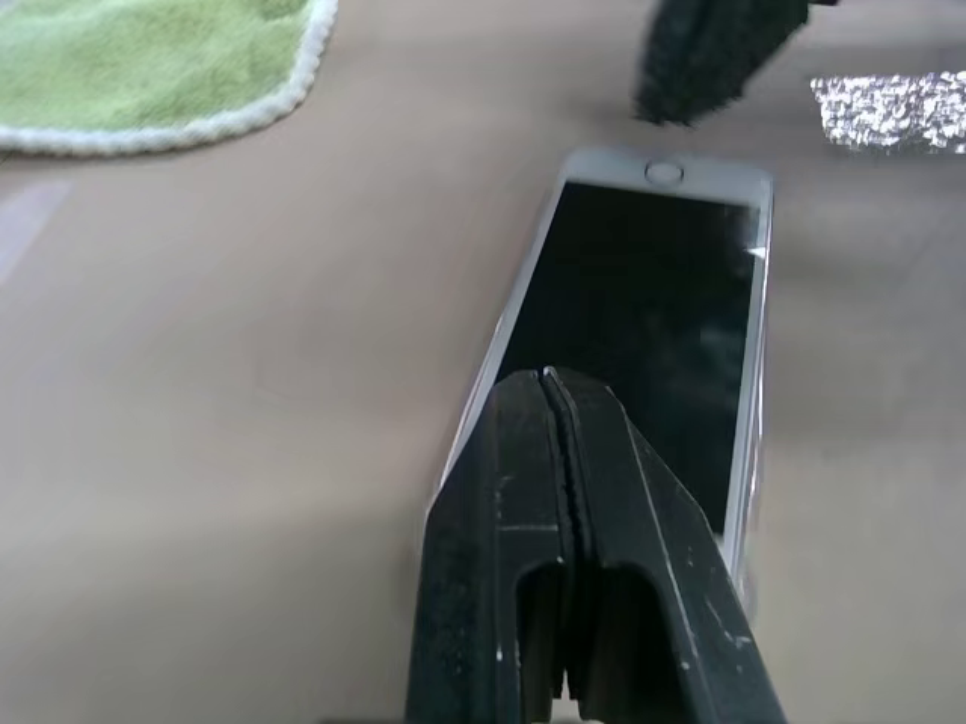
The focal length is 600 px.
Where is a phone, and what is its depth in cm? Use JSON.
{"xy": [649, 234], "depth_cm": 14.2}
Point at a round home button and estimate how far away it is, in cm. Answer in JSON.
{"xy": [666, 174], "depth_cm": 15.0}
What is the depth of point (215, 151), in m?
0.193
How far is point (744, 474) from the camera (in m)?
0.112
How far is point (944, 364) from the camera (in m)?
0.125
